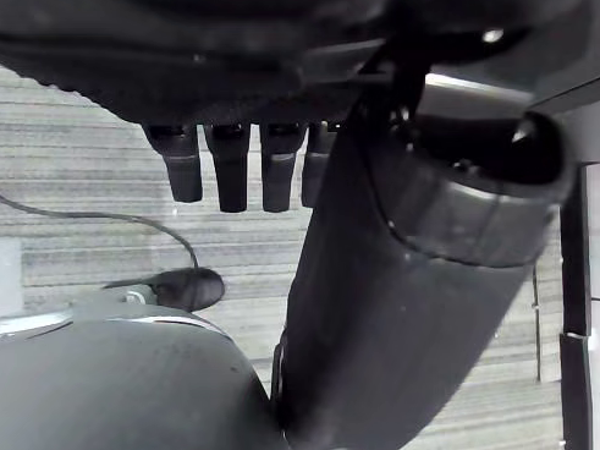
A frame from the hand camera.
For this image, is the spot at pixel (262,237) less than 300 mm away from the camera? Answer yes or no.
No

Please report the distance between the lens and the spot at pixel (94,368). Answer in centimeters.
9.4 cm from the camera.

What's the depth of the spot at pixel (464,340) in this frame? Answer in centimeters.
I'd estimate 5.8 cm.

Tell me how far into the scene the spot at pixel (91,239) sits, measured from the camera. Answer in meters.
Its depth is about 0.571 m.

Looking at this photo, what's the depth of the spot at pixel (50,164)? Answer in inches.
Approximately 22.2 in.

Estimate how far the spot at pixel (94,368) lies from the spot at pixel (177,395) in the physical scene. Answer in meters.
The distance is about 0.026 m.

